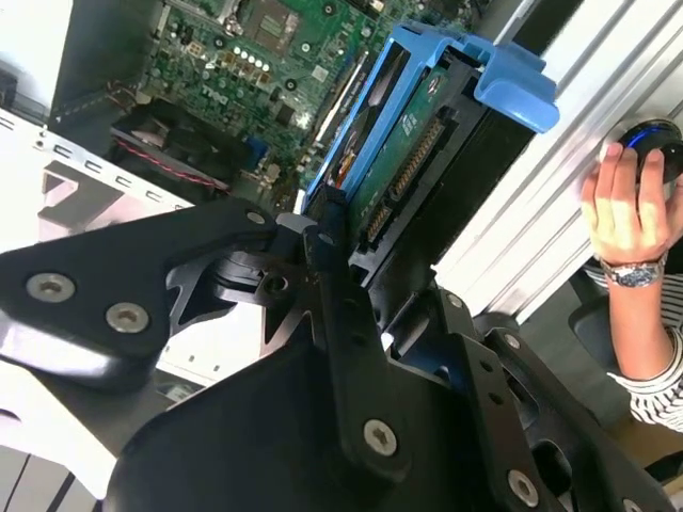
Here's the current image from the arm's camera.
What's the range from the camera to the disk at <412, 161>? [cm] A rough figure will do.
Approximately 12 cm
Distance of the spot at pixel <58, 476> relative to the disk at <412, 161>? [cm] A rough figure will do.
Approximately 142 cm
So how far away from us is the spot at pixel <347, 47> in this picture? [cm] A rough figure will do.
Approximately 39 cm
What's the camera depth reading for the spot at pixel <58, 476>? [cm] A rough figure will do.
Approximately 112 cm
